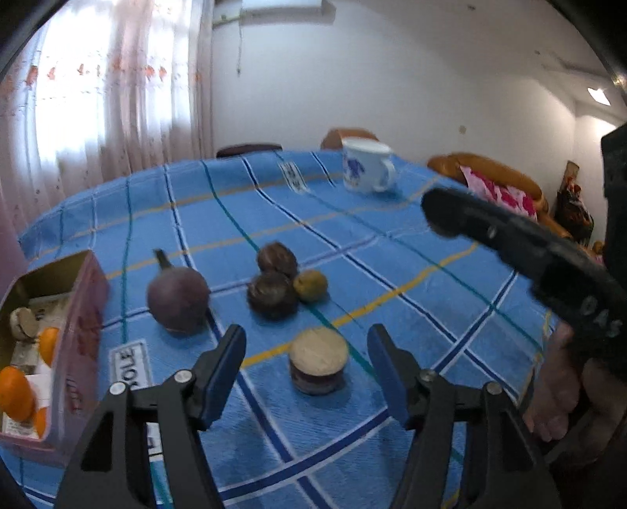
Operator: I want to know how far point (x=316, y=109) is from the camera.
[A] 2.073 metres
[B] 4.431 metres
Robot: [A]
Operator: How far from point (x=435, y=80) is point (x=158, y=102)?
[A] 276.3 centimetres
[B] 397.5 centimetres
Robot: [A]
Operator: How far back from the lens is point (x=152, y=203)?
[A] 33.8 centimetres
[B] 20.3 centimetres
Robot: [A]
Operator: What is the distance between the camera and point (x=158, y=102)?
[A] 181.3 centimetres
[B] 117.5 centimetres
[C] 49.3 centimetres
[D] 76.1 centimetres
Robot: [B]
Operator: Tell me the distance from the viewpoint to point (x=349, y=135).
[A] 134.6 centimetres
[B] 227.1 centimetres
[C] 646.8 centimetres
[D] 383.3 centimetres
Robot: [A]
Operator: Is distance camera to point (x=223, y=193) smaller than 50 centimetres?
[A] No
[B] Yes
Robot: [B]
